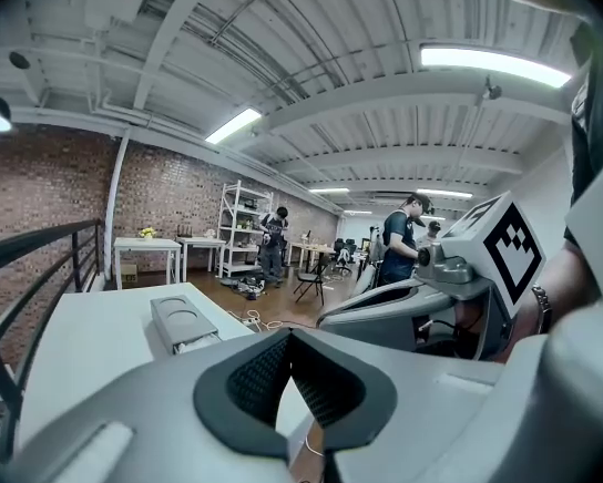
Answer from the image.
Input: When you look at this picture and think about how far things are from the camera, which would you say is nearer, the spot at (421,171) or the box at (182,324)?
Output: The box at (182,324)
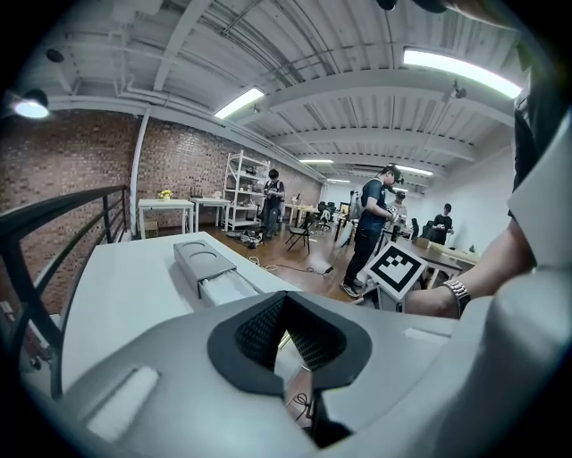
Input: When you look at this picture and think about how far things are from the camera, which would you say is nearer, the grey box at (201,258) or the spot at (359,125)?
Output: The grey box at (201,258)
